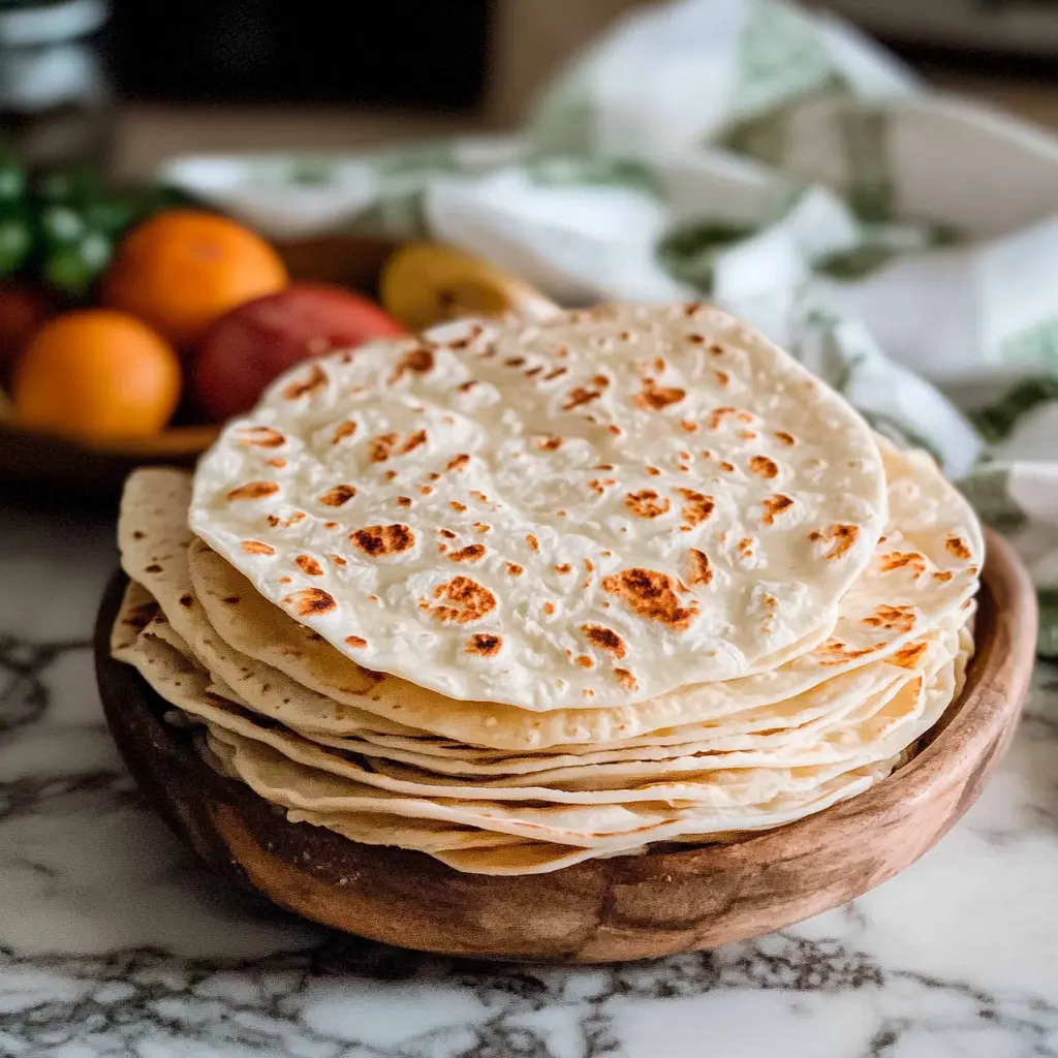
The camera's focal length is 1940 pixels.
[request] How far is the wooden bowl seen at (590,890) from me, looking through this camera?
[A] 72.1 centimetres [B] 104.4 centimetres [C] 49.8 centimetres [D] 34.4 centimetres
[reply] C
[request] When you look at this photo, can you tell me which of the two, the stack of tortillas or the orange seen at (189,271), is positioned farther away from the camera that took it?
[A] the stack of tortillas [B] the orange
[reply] B
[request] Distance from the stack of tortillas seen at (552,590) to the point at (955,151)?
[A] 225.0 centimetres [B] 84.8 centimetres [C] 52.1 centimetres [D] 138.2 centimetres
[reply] C
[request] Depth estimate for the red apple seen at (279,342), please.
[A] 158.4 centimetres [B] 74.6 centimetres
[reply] B
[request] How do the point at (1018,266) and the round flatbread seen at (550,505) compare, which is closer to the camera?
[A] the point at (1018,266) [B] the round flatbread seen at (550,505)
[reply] B
